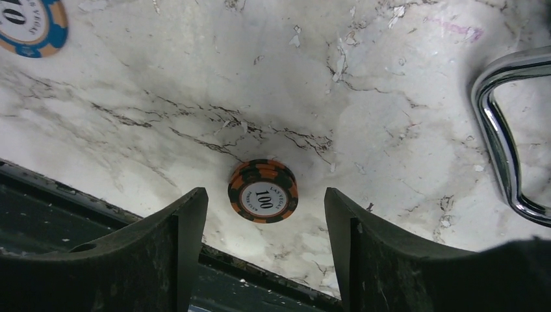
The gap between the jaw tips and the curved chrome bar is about 12.1 cm.
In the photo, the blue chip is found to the left of the gripper.
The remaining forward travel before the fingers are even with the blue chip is 4.2 cm.
